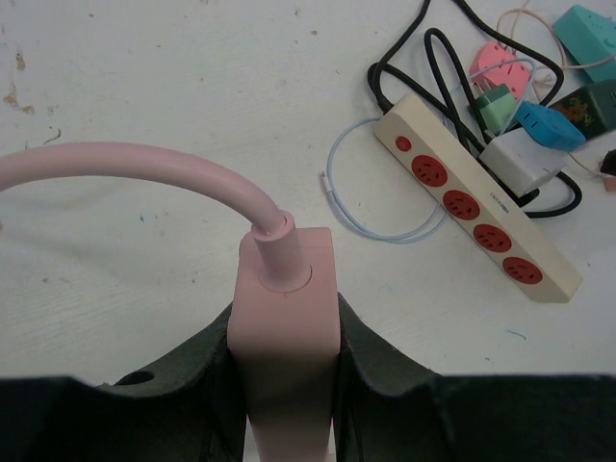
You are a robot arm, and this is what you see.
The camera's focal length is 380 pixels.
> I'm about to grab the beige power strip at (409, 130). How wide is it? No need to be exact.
51 mm
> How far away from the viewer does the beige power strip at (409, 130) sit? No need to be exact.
329 mm
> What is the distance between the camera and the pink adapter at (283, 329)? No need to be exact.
89 mm
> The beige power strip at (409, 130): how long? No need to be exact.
242 mm
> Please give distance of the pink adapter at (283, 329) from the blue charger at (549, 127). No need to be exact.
369 mm
